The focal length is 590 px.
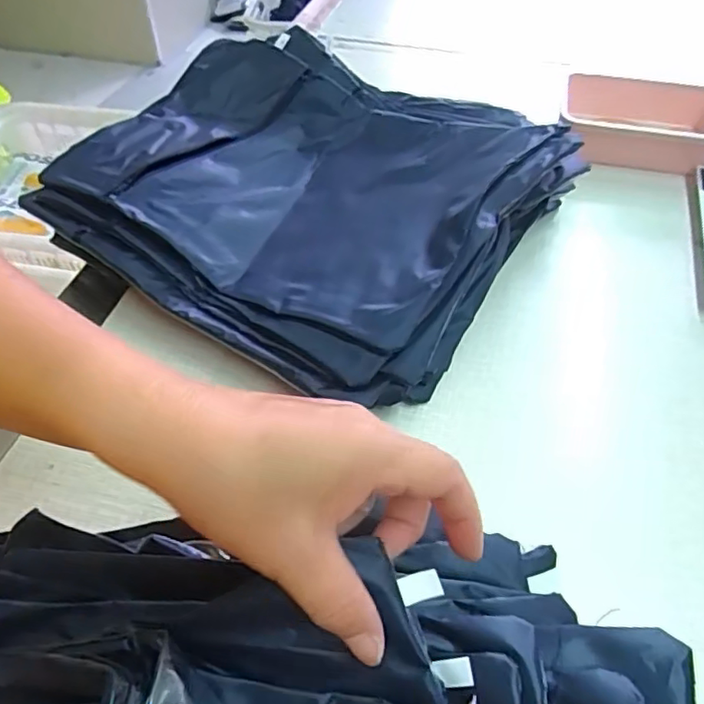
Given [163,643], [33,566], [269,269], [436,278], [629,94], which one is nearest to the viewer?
[163,643]

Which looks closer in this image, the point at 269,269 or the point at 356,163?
the point at 269,269

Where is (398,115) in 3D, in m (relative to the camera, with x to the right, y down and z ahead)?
(0.046, -0.231, 0.583)

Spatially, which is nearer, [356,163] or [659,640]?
[659,640]

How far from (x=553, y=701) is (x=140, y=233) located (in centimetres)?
38.7

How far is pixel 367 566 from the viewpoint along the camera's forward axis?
221 mm

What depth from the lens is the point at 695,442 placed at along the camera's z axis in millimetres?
385

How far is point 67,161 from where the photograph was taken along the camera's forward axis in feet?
1.589

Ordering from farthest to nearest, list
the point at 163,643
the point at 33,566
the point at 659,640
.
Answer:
the point at 33,566 > the point at 659,640 > the point at 163,643

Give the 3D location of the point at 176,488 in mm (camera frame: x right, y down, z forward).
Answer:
(-60, 46, 197)

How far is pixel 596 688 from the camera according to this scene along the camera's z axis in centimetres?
22.2

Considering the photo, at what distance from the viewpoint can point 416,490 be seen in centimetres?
21.6

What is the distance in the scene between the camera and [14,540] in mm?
270

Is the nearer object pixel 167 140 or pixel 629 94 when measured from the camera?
pixel 167 140

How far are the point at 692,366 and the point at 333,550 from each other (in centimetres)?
35.0

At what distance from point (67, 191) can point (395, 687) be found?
42.1 cm

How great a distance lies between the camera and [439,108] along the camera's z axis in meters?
0.574

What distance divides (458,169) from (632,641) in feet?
1.289

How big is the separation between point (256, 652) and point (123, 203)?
1.128 ft

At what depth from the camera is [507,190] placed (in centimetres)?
44.4

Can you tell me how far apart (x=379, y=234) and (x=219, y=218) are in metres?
0.127

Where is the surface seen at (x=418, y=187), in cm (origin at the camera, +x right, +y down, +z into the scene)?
(5.7, -14.0, 50.5)

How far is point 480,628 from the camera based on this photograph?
239 mm
